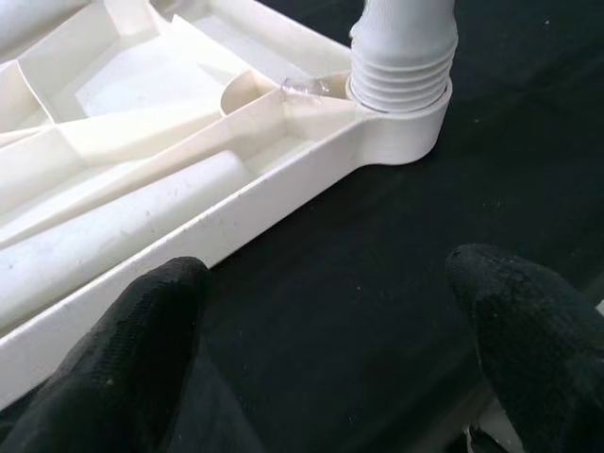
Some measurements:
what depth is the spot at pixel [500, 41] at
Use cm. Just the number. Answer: 29.4
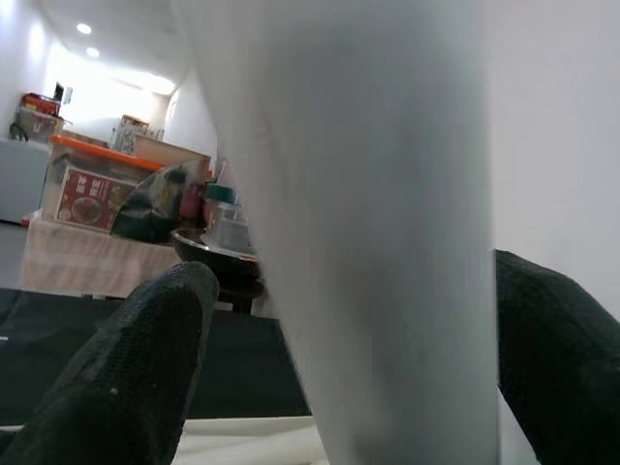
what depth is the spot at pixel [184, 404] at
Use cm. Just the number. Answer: 7.6
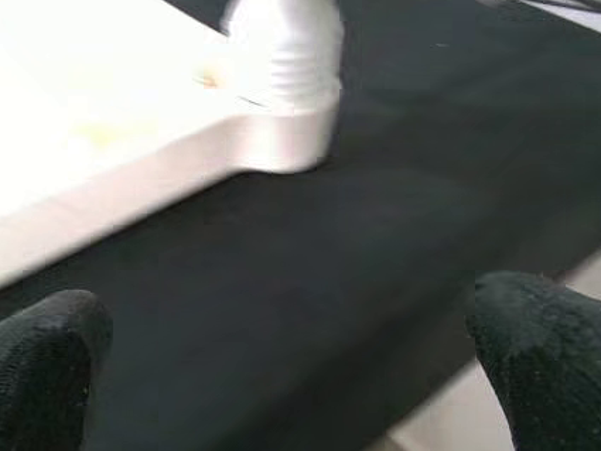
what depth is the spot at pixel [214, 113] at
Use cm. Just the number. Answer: 24.8
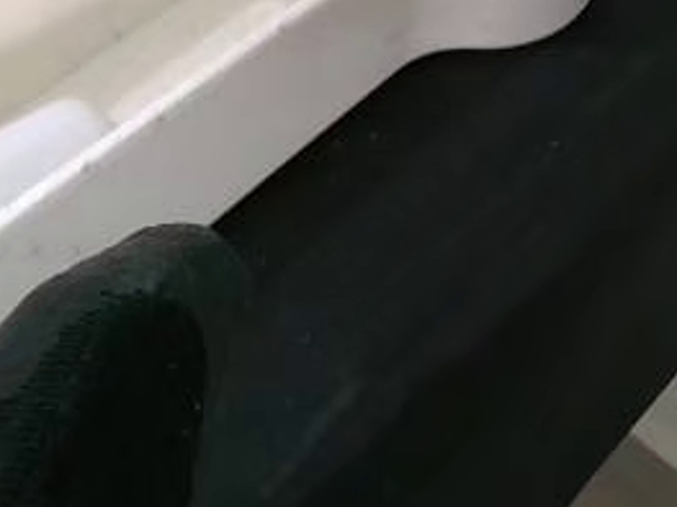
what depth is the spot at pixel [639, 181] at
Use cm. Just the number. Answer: 24.0
